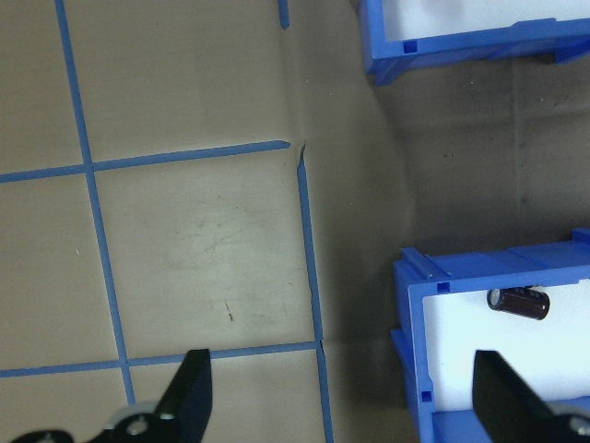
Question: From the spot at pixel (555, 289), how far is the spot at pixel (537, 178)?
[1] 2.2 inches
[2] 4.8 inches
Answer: [2]

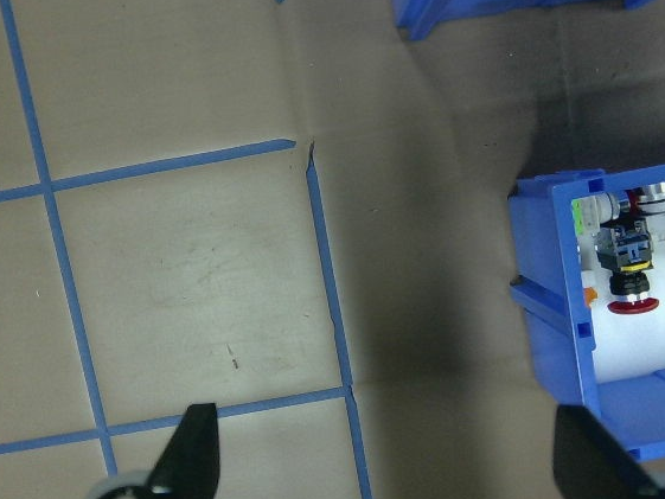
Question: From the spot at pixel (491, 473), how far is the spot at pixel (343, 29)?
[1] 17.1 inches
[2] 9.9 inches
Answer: [1]

